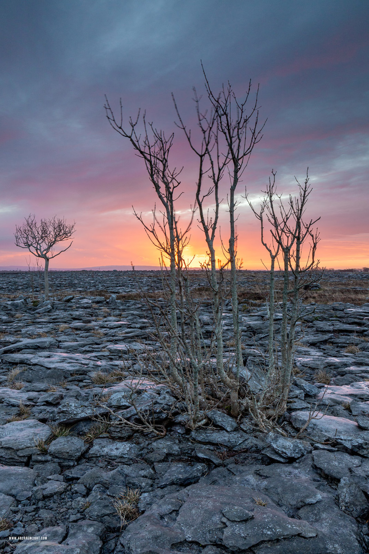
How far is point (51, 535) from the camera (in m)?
2.82
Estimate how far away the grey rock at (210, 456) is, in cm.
399.3
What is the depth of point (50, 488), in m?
3.44
